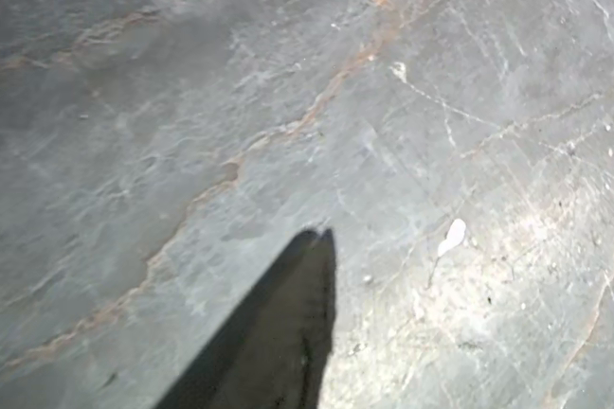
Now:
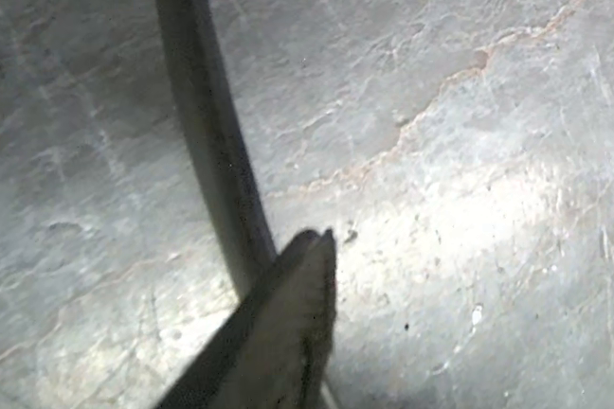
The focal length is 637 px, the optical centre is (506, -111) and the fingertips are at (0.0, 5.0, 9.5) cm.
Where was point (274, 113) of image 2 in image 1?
out of view
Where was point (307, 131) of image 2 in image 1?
[38, 293]
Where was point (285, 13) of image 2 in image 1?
out of view
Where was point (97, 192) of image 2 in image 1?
out of view
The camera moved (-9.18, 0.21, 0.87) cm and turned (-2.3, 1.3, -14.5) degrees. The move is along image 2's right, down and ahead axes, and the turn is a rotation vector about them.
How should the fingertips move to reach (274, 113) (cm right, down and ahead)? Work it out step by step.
Match in image 1: out of view, so can't triangulate
Depth by eye ≈ 14.4 cm
Right of the camera ≈ -5.3 cm
Down from the camera ≈ 4.8 cm
Offset = (right, down, depth) - fingertips = (-5.3, 4.8, 14.4) - (0.0, 5.0, 9.5) = (-5.3, -0.2, 4.9) cm
Would the fingertips close on that exact spot? no
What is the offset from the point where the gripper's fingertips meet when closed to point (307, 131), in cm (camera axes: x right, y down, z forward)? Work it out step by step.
Match in image 1: (38, 293)
Lens distortion: small
Corrected for the turn = (38, 293) rotated by (2.3, -1.3, 14.5) degrees = (-58, 135)
Shift in x = -58 - 307 = -365 px
Pixels from centre = -58 - 506 = -564 px
Depth = (focal length × move right - pixels from centre × move ahead) / shift = (637 × (-9.18) - (-564) × 0.87) / (-365) = (-5847.66 - (-490.68)) / (-365) = -5356.98 / (-365) = 14.7 cm
Right of the camera ≈ -4.6 cm
Down from the camera ≈ 5.2 cm
Offset = (right, down, depth) - fingertips = (-4.6, 5.2, 14.7) - (0.0, 5.0, 9.5) = (-4.6, 0.2, 5.2) cm
Would the fingertips close on that exact spot? no
